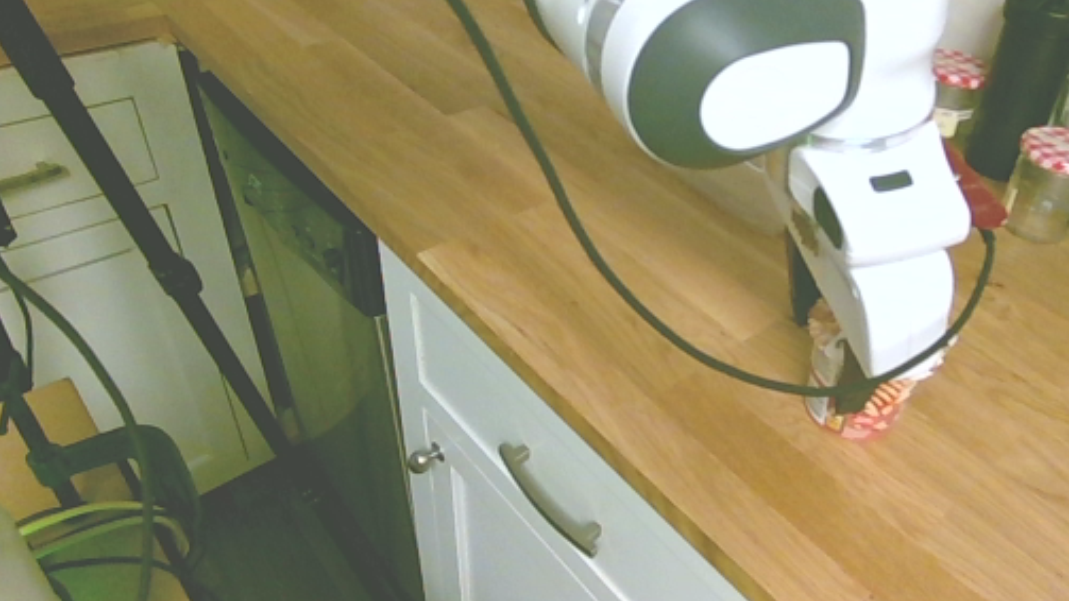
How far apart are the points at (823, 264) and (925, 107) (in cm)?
11.9
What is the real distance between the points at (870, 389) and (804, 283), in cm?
9.4
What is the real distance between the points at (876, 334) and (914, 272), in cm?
3.7
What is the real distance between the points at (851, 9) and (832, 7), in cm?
1.0
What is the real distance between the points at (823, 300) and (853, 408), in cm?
9.0
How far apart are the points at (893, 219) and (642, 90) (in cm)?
14.3
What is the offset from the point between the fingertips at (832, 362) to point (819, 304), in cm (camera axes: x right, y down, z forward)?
-0.6, -3.9, 1.8
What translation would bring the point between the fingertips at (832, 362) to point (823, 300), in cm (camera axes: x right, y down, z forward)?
-0.3, -4.3, 1.6
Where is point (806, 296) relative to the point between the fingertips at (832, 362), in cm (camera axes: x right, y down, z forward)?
-1.6, -4.6, 1.0
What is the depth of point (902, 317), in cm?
42.6
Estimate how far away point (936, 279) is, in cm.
42.1
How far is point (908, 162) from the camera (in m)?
0.425
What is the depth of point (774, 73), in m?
0.347
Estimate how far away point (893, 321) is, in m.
0.427
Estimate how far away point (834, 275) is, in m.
0.486
